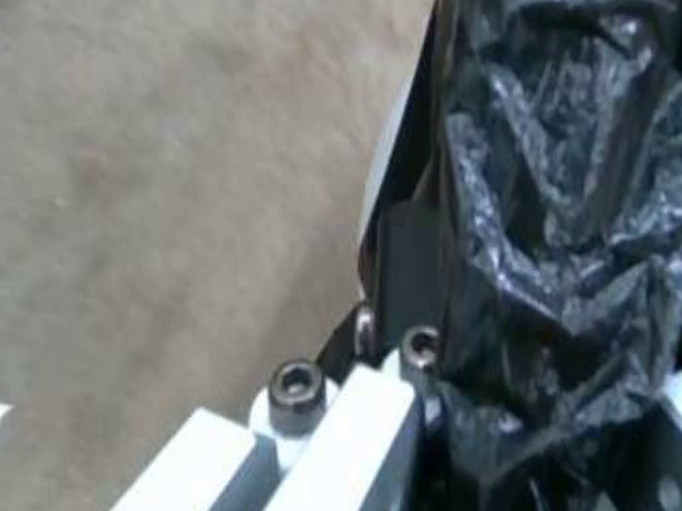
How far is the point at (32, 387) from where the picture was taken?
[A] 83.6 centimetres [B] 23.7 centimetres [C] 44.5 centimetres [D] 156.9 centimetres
C
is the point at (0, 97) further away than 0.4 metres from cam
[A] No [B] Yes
B
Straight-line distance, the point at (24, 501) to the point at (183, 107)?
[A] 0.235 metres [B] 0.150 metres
A
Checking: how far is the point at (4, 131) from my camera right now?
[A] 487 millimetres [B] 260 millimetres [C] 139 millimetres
A
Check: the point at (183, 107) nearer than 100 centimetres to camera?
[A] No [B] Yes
B
